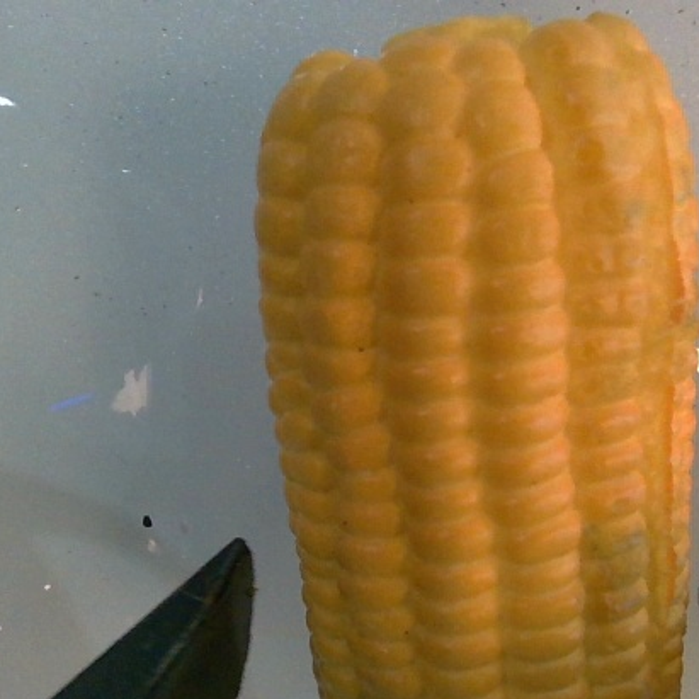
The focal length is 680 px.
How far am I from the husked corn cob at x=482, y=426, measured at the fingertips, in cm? 4 centimetres.
